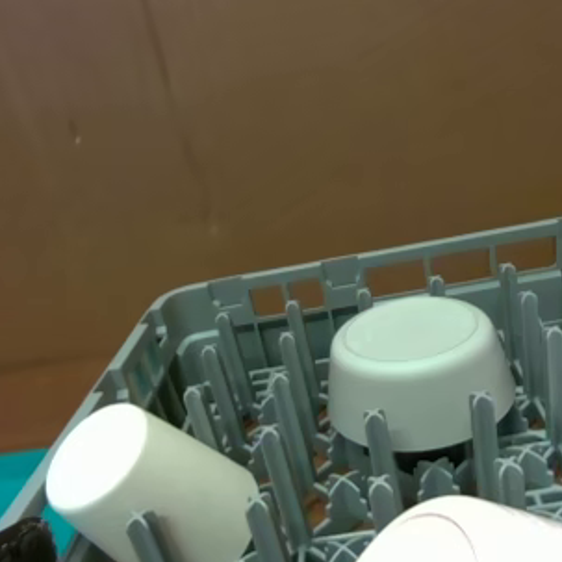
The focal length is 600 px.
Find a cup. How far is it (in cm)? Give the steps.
Location: (143, 486)
Endpoints: (63, 445), (241, 552)
Apparent size = √((241 - 63)² + (552 - 445)²) = 208 px
Physical size ≈ 10.3 cm
Distance from the camera = focal length · physical size / apparent size = 600 · 10.3 / 208 = 29.7 cm
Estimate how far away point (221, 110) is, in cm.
54.5
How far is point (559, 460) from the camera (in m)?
0.363
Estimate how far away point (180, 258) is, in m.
0.611
